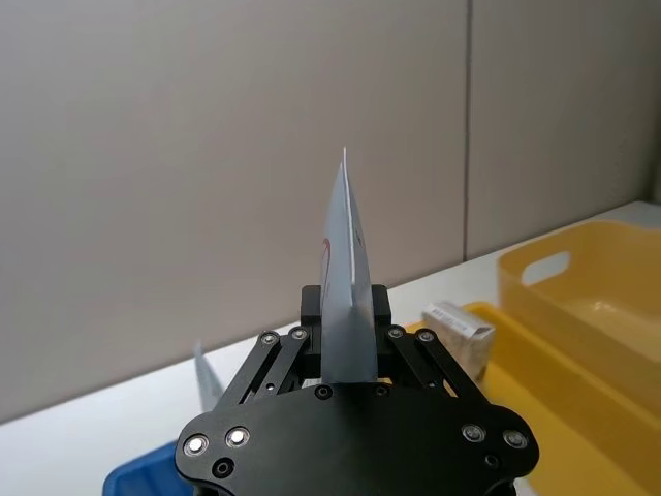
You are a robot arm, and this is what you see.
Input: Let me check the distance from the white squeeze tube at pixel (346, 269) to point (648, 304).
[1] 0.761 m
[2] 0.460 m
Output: [2] 0.460 m
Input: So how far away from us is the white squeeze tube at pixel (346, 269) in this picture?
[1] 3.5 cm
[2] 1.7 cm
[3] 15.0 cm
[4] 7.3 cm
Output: [3] 15.0 cm
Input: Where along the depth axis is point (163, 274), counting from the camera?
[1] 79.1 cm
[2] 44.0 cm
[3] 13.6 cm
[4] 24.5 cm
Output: [2] 44.0 cm
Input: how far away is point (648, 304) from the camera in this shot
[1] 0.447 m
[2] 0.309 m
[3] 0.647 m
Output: [1] 0.447 m
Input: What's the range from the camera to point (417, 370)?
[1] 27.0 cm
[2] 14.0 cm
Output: [2] 14.0 cm
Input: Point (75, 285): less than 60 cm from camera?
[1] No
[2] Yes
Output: [2] Yes
